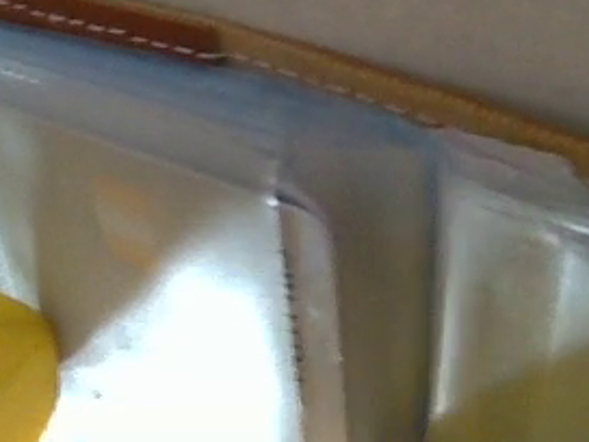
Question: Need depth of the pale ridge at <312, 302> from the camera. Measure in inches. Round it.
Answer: 3 inches.

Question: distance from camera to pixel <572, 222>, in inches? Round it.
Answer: Roughly 3 inches from the viewpoint.

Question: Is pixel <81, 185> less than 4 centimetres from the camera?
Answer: Nope

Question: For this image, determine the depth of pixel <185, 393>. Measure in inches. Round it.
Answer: About 4 inches from the camera.

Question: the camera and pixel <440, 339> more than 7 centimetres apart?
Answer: Yep

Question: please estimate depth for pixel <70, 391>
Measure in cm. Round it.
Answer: 13 centimetres.

